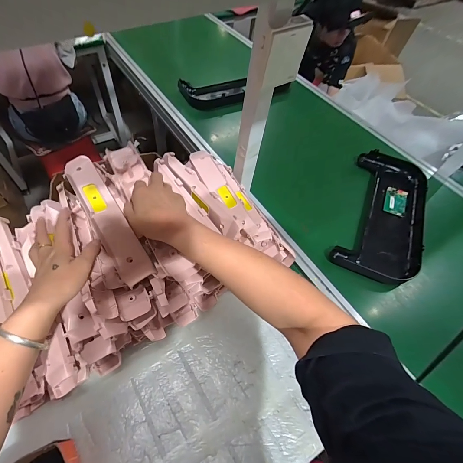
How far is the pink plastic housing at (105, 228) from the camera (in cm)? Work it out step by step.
Opposite edges: (74, 158), (142, 280)
True span ≈ 23.3 cm
Span in pixels = √((142 − 74)² + (280 − 158)²) = 140 px
Focal length ≈ 260 px
Depth = focal length × true span ÷ span in pixels = 260 × 23.3 ÷ 140 = 43.3 cm
